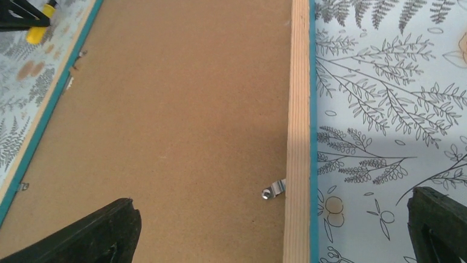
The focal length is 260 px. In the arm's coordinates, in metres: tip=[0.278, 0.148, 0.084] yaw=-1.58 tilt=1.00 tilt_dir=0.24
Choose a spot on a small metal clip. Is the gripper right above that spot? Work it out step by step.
Small metal clip: at (274, 190)
Where the gripper would land: (300, 228)
Offset right in the image ≈ -0.017 m
Offset up in the image ≈ 0.024 m
Image right, in the arm's axes = (cos(yaw), sin(yaw)) = (cos(-1.58), sin(-1.58)) = (-0.009, -1.000)
Image up, in the arm's axes = (-sin(yaw), cos(yaw)) = (1.000, -0.009)
Move = offset right * image right + offset up * image up = -0.017 * (-0.009, -1.000) + 0.024 * (1.000, -0.009) = (0.024, 0.017) m
Target = tip + move = (0.278, 0.148) + (0.024, 0.017) = (0.302, 0.165) m
Distance to move = sqrt(0.024^2 + 0.017^2) = 0.029 m
Lined up (within 0.02 m)? 0.029 >= 0.02, so no
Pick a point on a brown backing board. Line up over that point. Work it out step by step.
Brown backing board: at (164, 136)
Where the gripper would land: (300, 228)
Offset right in the image ≈ -0.117 m
Offset up in the image ≈ 0.080 m
Image right, in the arm's axes = (cos(yaw), sin(yaw)) = (cos(-1.58), sin(-1.58)) = (-0.009, -1.000)
Image up, in the arm's axes = (-sin(yaw), cos(yaw)) = (1.000, -0.009)
Move = offset right * image right + offset up * image up = -0.117 * (-0.009, -1.000) + 0.080 * (1.000, -0.009) = (0.081, 0.116) m
Target = tip + move = (0.278, 0.148) + (0.081, 0.116) = (0.359, 0.264) m
Distance to move = sqrt(0.081^2 + 0.116^2) = 0.141 m
Already lined up (within 0.02 m)? 0.141 >= 0.02, so no
